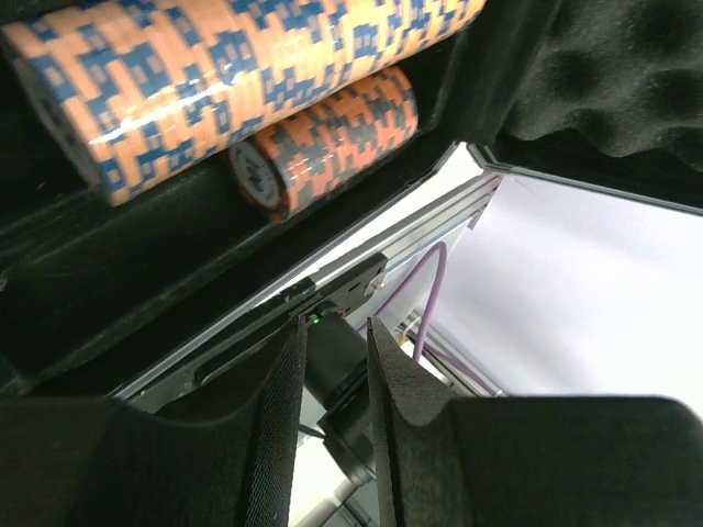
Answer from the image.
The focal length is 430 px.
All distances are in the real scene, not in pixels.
Operator: Find the distance between the spot at pixel (465, 20) and the spot at pixel (302, 30). A rough figure will do.
Robot: About 7cm.
Operator: Which is closer to where the photo was taken from, the spot at pixel (511, 67) or the spot at pixel (556, 251)?
Robot: The spot at pixel (511, 67).
Operator: Is the camera closer to the spot at pixel (465, 20) than to the spot at pixel (291, 351)? Yes or no?
Robot: No.
Operator: At what distance from the camera does the spot at pixel (287, 63) appear? A rough figure will do.
Robot: About 10cm.
